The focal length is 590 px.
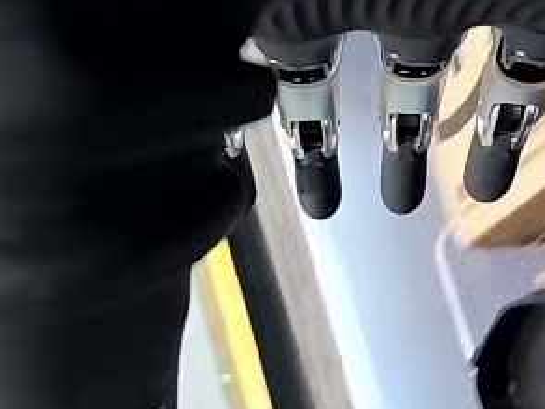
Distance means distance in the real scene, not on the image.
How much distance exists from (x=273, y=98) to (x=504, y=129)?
0.090 metres

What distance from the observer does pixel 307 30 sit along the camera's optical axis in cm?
7.8

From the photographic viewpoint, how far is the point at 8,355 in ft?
0.204

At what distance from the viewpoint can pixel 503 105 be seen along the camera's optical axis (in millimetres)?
131

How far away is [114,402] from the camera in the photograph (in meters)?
0.066

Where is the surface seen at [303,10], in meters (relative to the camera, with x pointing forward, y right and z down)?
(0.073, 0.004, -0.022)

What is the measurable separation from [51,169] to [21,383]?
0.91 inches

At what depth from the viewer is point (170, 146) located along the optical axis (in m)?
0.057

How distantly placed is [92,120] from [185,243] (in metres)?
0.016

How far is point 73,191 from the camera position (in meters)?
0.056

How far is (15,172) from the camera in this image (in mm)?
57

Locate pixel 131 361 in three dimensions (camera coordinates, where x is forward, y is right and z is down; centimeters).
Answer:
(6.5, -1.5, 1.7)

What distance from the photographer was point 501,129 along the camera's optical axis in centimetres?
14.0

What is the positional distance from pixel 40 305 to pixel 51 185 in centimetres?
1.2

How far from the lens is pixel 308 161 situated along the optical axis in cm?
16.1

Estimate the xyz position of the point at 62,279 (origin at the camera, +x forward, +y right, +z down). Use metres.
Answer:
(0.057, -0.019, 0.007)
